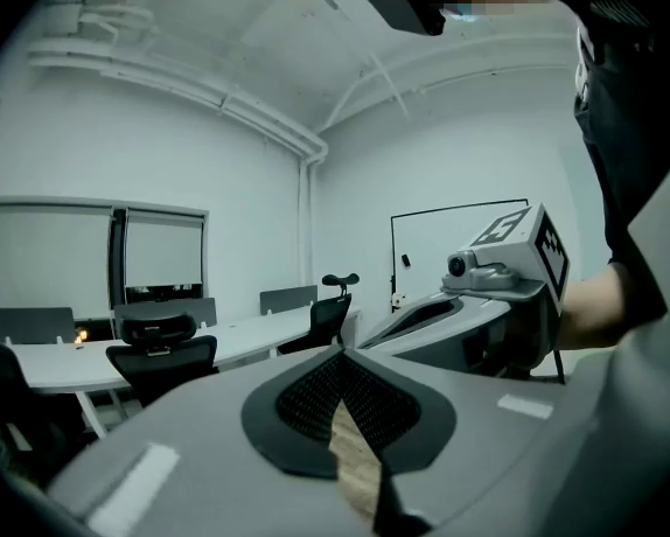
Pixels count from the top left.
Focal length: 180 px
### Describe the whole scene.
The view shows an office-like room with pale walls, exposed pipes near the ceiling, a whiteboard and a window with blinds. Black office chairs stand around a long white table with grey dividers. In the foreground are a grey gripper with black textured fingertips and, on the right, a person's arm by a second device that has a camera and black-and-white markers.

### Distance of pixel (405, 259) relative to the white table at (248, 336)?
149 cm

### Which one is deeper in the image, pixel (350, 143) or the white table at (248, 336)?
Pixel (350, 143)

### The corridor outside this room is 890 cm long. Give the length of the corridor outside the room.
890 cm

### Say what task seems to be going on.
Someone seems to be holding or positioning a hand-held gripper device in an office, but the exact task isn't clear.

### Estimate how far from the lens pixel (405, 259) is.
158 cm

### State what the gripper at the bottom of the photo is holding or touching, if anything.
It isn't clearly holding anything; only a tan, wood-like strip shows in the gap by its black textured fingertips.

